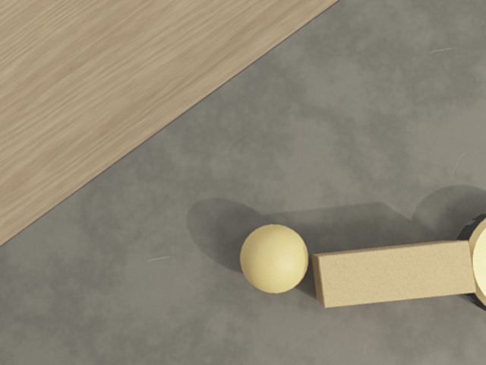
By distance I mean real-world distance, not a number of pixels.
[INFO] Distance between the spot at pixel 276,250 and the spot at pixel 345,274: 53 mm
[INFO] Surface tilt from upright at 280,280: 50°
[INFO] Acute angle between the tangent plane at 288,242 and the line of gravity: 52°
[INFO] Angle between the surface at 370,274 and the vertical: 90°
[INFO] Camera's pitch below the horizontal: 83°
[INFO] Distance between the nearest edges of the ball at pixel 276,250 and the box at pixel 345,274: 5 mm
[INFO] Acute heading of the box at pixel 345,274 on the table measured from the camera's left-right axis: 6°
